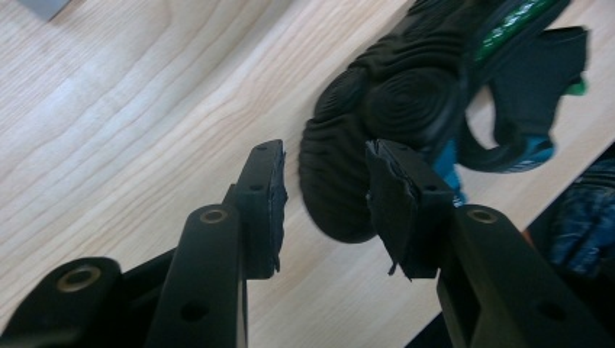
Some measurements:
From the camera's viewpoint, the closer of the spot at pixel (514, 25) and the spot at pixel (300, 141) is the spot at pixel (514, 25).
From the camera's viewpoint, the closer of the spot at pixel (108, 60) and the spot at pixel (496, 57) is the spot at pixel (496, 57).
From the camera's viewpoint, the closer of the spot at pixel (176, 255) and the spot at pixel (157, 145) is the spot at pixel (176, 255).
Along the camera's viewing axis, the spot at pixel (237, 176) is 18.7 cm out.
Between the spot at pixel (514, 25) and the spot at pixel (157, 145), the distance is 18.8 cm.
